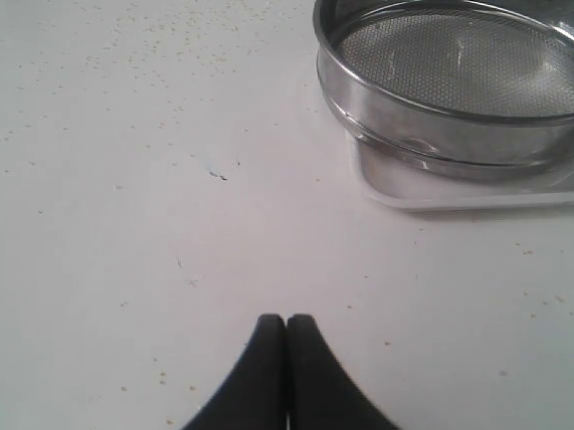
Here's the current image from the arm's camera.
- What depth does the camera see the white tray at [396, 185] at? Round it.
- About 31 centimetres.
- how far left or right do the fingers have to go to be in line with the sieve at [484, 90]
Round it.
- Looks like 14 centimetres right.
- Does the TCP fall short of the sieve at [484, 90] after 40 centimetres along its heading? Write 1 for yes and 0 for no.
- 0
